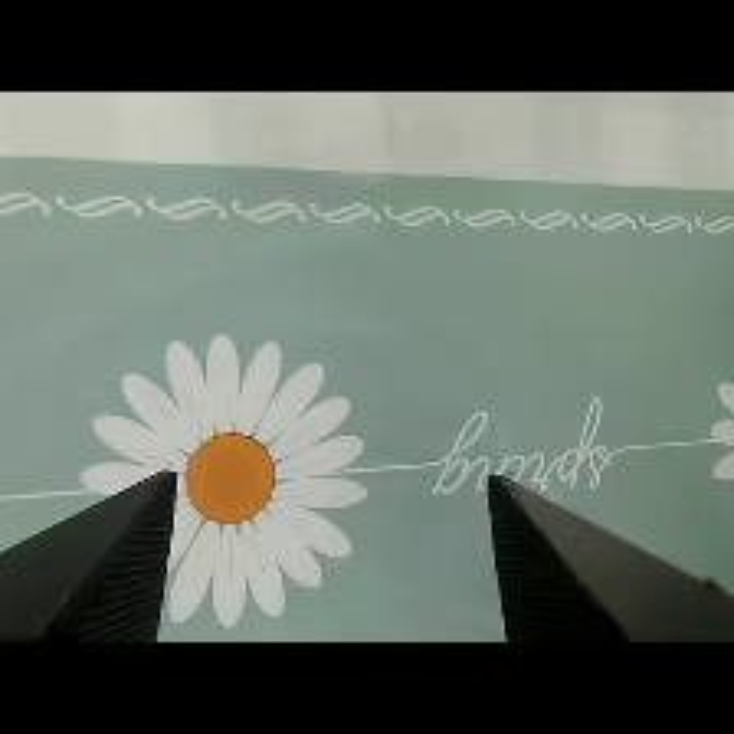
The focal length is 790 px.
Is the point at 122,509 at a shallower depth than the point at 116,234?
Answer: Yes
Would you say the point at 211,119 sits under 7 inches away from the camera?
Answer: No
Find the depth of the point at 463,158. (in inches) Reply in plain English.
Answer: About 14.6 inches from the camera.
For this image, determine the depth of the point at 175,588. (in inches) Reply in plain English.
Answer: It's roughly 12.7 inches from the lens.
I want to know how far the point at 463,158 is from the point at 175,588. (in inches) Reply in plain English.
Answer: Approximately 9.1 inches.
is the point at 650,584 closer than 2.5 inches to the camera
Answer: No
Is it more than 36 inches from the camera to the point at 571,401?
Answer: No
